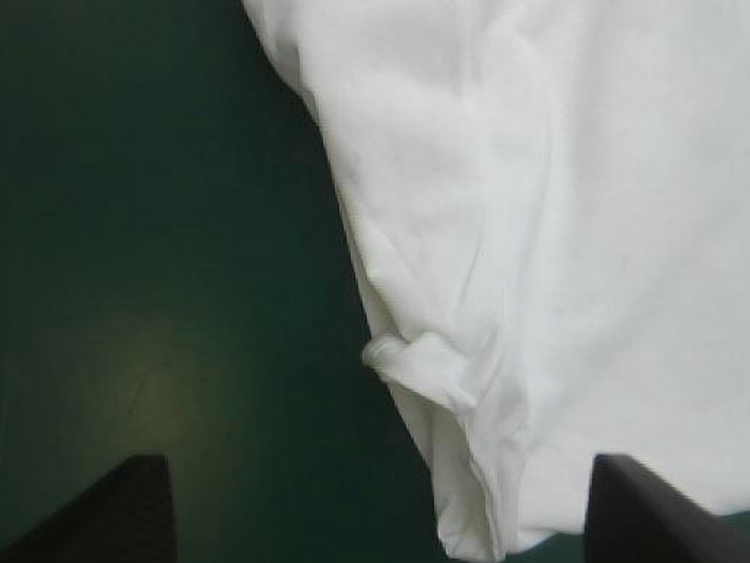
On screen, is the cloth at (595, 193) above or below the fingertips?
The cloth at (595, 193) appears above the fingertips in the shot.
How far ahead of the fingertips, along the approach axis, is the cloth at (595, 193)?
That'd be 16.3 cm.
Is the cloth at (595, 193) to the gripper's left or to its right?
From what I can see, right.
